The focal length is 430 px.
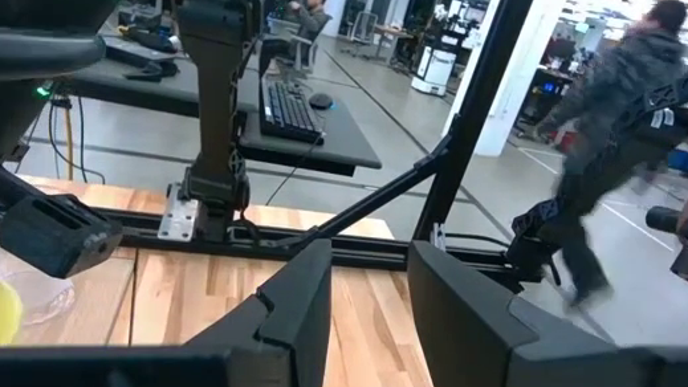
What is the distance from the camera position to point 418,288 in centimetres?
9.6

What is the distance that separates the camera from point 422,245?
0.102 m

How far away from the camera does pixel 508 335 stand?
0.062 metres

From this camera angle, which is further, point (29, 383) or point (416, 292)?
point (416, 292)

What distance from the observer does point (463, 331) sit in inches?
2.86

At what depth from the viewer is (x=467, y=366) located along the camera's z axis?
0.072 m

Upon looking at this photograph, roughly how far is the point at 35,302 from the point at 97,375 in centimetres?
48.1

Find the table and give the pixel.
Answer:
[362,312]

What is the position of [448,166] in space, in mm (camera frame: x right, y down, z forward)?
(161, -42, 666)

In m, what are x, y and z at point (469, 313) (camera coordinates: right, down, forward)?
(0.020, 0.019, 0.070)

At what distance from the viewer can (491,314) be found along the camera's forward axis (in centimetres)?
6.8

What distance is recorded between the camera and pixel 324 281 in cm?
8.4

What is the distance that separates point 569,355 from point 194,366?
39mm

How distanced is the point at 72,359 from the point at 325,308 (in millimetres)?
58

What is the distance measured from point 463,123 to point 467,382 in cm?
58.6

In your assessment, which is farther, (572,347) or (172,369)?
(572,347)

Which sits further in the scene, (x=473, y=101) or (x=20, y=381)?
(x=473, y=101)

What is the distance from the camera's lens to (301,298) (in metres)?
0.072
